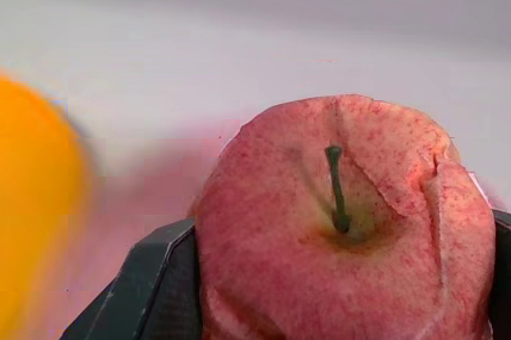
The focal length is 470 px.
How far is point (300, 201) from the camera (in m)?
0.087
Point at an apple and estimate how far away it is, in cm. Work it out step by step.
Pixel: (343, 216)
Edge pixels: (200, 277), (494, 263)
Size in the image = sqrt((494 - 200)^2 + (277 - 263)^2) = 294 px
True size: about 5.1 cm
Depth = focal length * true size / size in the image = 470 * 5.1 / 294 = 8.2 cm
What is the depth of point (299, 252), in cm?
7.9
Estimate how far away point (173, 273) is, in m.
0.075
